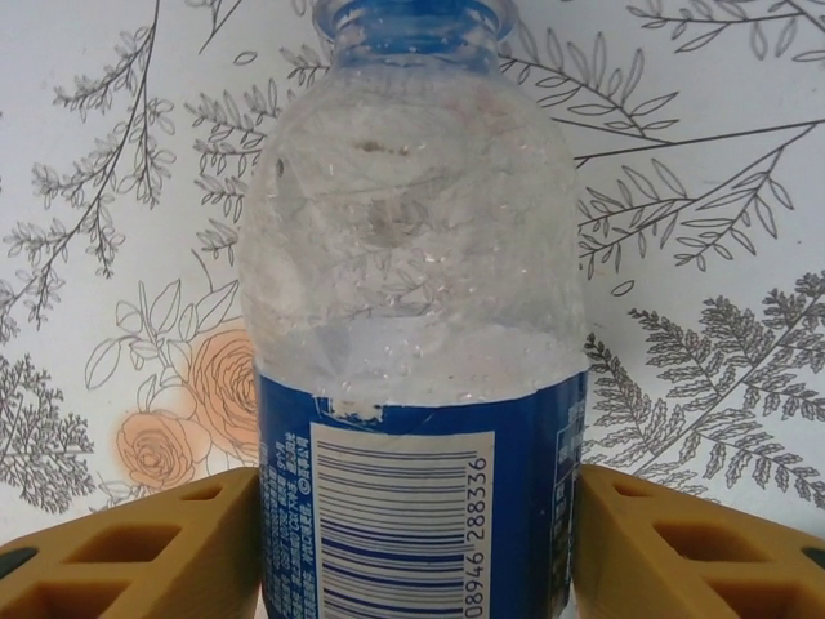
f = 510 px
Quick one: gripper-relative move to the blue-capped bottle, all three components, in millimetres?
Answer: Left: 1mm, up: 45mm, back: 10mm
